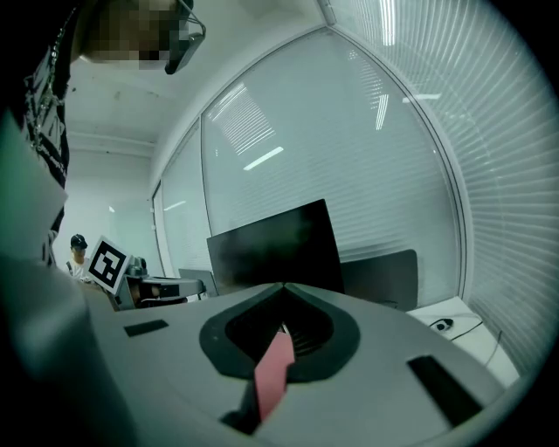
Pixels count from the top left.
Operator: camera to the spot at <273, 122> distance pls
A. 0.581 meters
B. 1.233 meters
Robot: A
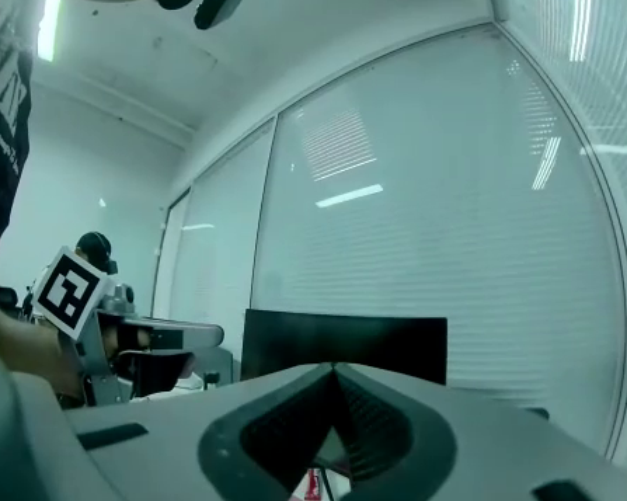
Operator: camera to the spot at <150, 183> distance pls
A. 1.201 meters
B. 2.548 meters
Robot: B
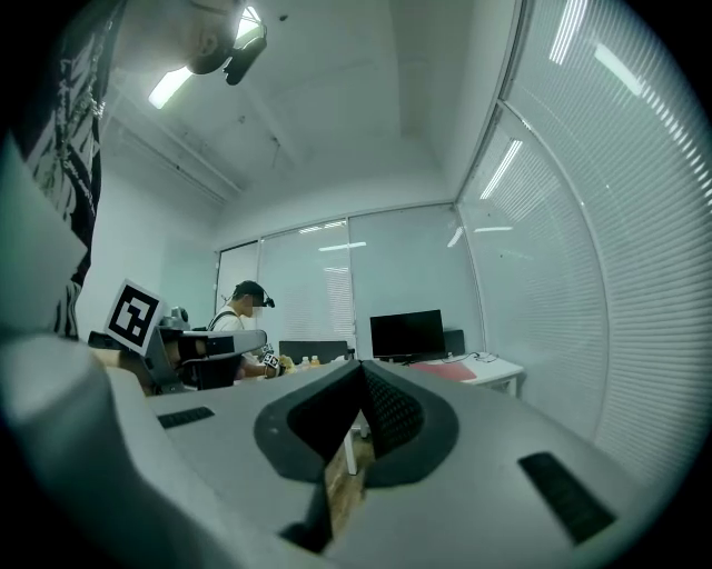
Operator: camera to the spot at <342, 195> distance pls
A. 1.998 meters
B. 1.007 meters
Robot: A
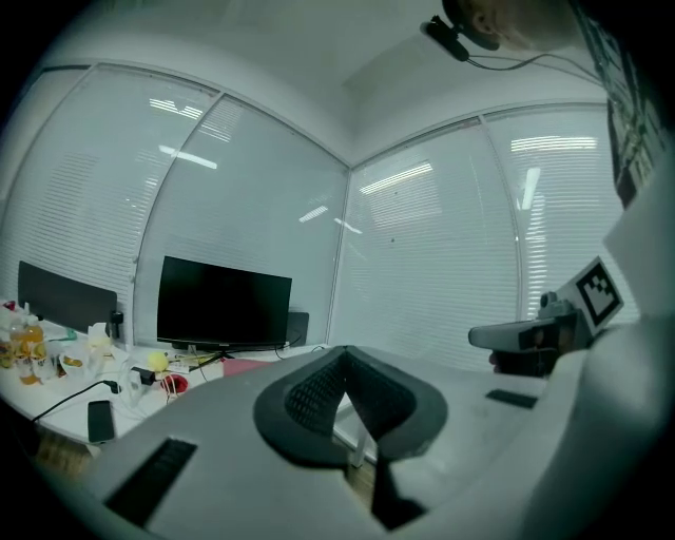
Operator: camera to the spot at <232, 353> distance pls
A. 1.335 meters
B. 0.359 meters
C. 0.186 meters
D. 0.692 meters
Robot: D
